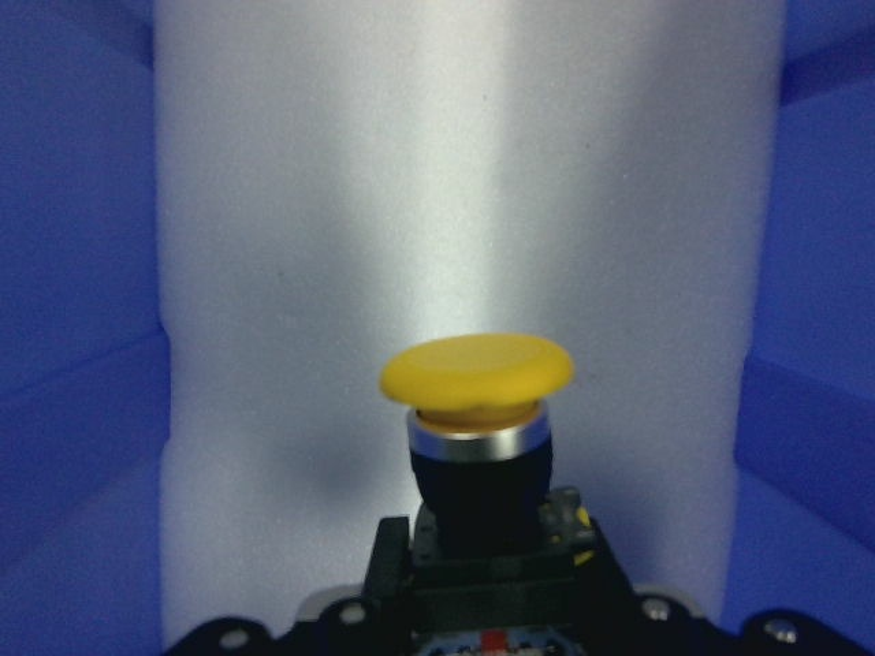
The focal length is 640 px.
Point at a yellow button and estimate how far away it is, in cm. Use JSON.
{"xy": [472, 381], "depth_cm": 12.5}
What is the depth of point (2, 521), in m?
0.118
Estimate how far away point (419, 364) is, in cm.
13.4
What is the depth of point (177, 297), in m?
0.182
